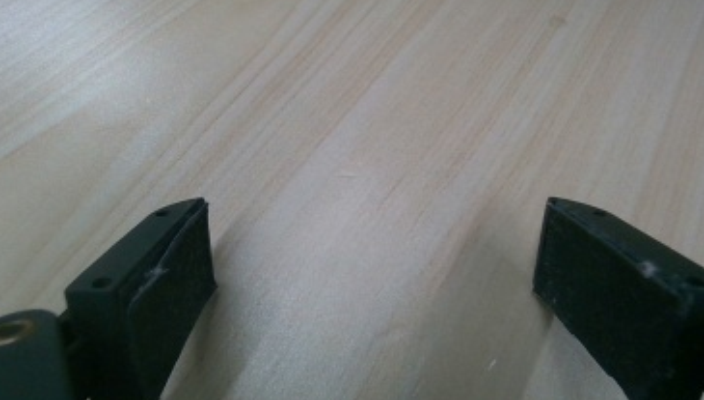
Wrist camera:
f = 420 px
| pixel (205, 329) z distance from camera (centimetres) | 10 |
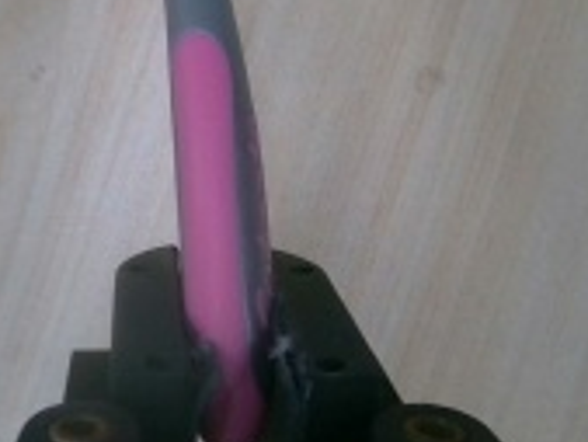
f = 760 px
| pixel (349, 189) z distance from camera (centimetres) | 16 |
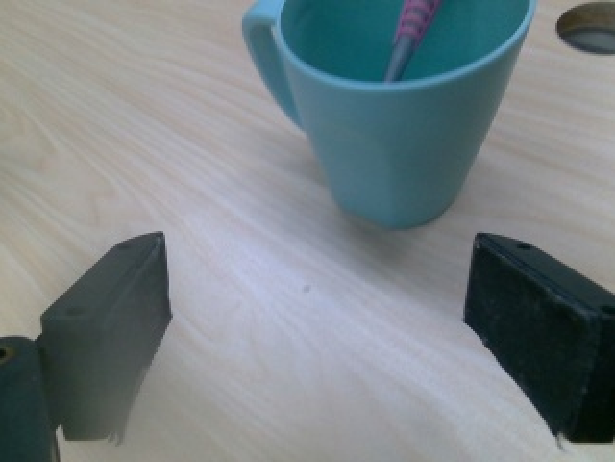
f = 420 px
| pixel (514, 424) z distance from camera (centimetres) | 17 |
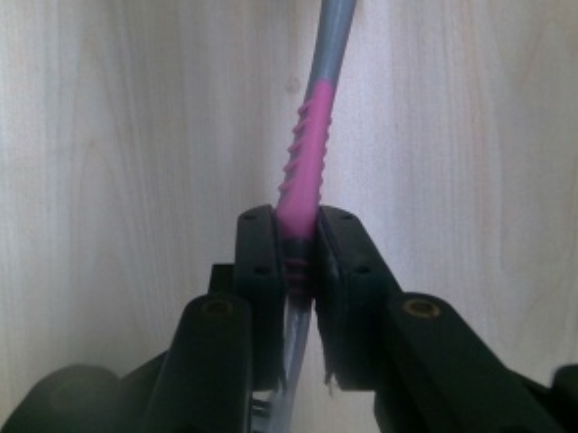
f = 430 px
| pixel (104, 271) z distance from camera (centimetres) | 17 |
